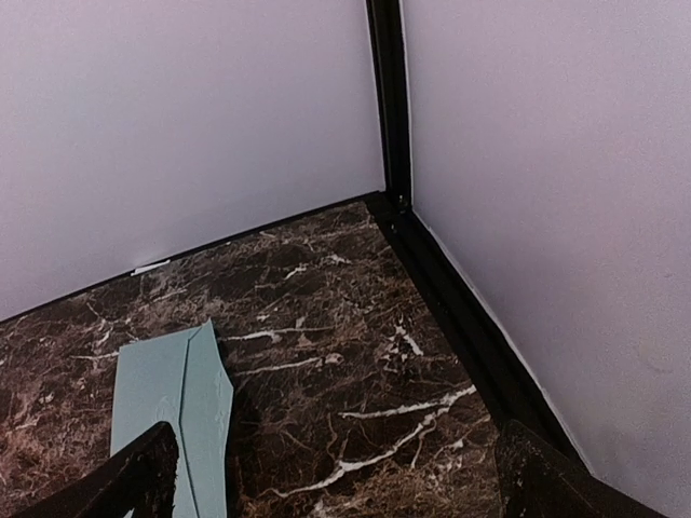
Find the distance between the point at (619, 24) and the camera.
Roughly 122 millimeters
Find the distance between the point at (63, 75) and the camera.
Roughly 302 millimeters
Find the distance between the point at (30, 362) and the camera.
Roughly 371 millimeters
Find the distance between the point at (23, 132) and the camera.
Roughly 319 millimeters
Find the distance between the point at (118, 169) and the camera.
Roughly 397 millimeters
Find the distance between the point at (290, 369) and the camera.
Roughly 330 millimeters
